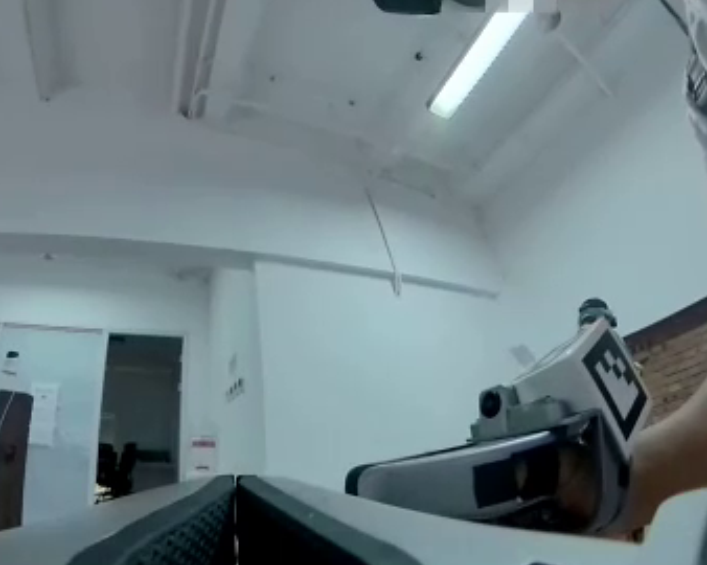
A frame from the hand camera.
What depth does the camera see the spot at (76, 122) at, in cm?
185.6 centimetres
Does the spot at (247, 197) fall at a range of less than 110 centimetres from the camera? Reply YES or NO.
NO
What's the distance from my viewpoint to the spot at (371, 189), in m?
3.257 metres
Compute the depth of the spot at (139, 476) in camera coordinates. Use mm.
3079 millimetres
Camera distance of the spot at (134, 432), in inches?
125.5 inches
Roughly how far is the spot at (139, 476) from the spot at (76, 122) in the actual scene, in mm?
4345 millimetres
